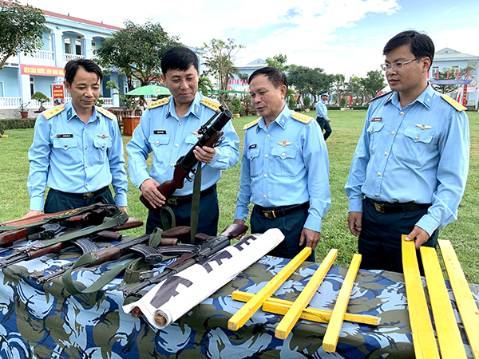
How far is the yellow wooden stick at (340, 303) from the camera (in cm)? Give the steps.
Edge pixels: (355, 253), (327, 351)
Actual span ≈ 32.6 cm
Span in pixels = sqrt((355 - 327)^2 + (351 - 253)^2) = 102 px
Focal length ≈ 370 px
Depth = focal length * actual span / span in pixels = 370 * 32.6 / 102 = 118.3 cm
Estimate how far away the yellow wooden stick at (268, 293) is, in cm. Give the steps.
Edge pixels: (307, 247), (229, 329)
Actual span ≈ 39.4 cm
Span in pixels = sqrt((307 - 229)^2 + (329 - 247)^2) = 113 px
Depth = focal length * actual span / span in pixels = 370 * 39.4 / 113 = 129.0 cm
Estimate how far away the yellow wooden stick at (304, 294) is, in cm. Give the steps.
Edge pixels: (336, 249), (277, 338)
Actual span ≈ 36.0 cm
Span in pixels = sqrt((336 - 277)^2 + (338 - 249)^2) = 107 px
Depth = focal length * actual span / span in pixels = 370 * 36.0 / 107 = 124.5 cm
